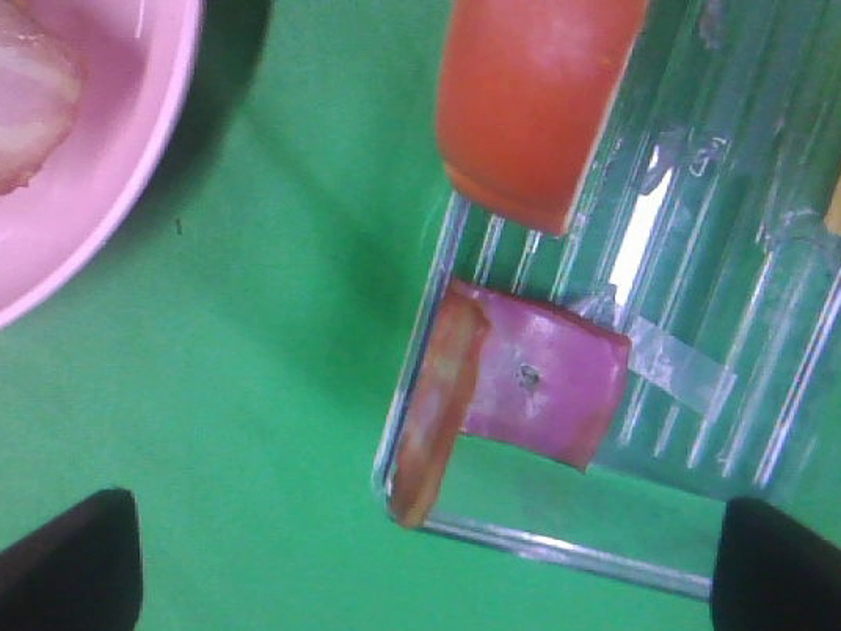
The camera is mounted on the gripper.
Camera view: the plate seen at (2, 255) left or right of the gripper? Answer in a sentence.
With respect to the fingers, the plate seen at (2, 255) is located on the left.
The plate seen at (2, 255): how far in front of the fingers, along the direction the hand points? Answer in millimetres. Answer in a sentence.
In the gripper's forward direction, the gap from the tips to the plate seen at (2, 255) measures 95 millimetres.
